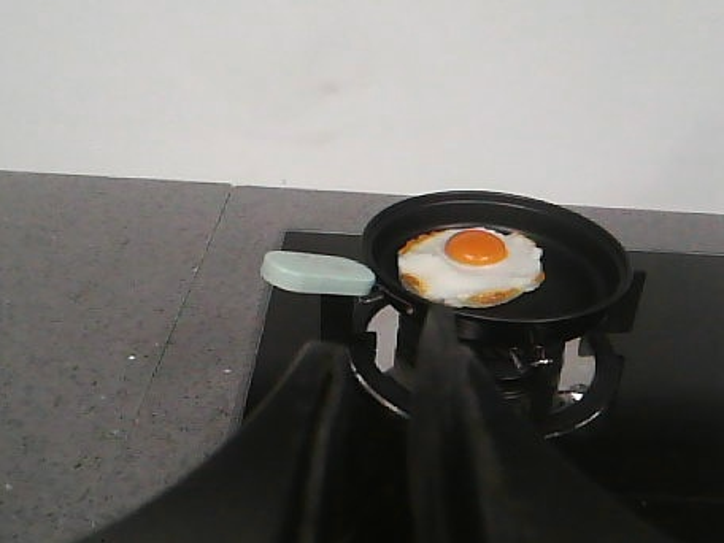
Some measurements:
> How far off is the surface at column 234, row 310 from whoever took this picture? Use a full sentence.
Measured from the camera, the surface at column 234, row 310 is 57.5 centimetres away.
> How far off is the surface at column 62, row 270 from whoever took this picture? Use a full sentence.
Measured from the camera, the surface at column 62, row 270 is 61.1 centimetres away.
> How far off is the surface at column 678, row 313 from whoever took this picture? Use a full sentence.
Measured from the camera, the surface at column 678, row 313 is 59.4 centimetres away.
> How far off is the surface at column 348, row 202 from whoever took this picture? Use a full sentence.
Measured from the camera, the surface at column 348, row 202 is 75.1 centimetres away.
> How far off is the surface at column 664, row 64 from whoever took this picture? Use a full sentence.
Measured from the camera, the surface at column 664, row 64 is 70.4 centimetres away.
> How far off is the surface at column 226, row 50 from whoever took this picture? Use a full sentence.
Measured from the camera, the surface at column 226, row 50 is 70.4 centimetres away.
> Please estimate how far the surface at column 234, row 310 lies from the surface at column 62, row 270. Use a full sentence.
The estimated distance from the surface at column 62, row 270 to the surface at column 234, row 310 is 14.4 centimetres.
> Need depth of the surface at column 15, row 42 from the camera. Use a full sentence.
The depth at the surface at column 15, row 42 is 70.1 centimetres.
